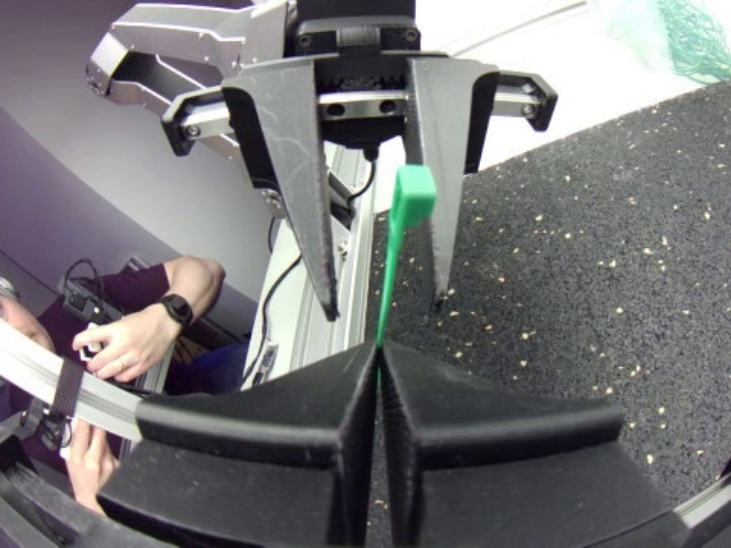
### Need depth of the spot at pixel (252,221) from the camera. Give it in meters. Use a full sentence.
From the viewpoint of this photo, the spot at pixel (252,221) is 1.504 meters away.

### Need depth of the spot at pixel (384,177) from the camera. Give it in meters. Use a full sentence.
From the viewpoint of this photo, the spot at pixel (384,177) is 0.489 meters away.

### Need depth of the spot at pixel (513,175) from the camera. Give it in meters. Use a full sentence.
From the viewpoint of this photo, the spot at pixel (513,175) is 0.328 meters away.

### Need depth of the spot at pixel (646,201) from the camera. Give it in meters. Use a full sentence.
From the viewpoint of this photo, the spot at pixel (646,201) is 0.217 meters away.

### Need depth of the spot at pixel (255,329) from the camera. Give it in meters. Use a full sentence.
From the viewpoint of this photo, the spot at pixel (255,329) is 0.512 meters away.

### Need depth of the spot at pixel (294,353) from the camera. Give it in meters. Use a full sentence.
From the viewpoint of this photo, the spot at pixel (294,353) is 0.364 meters away.

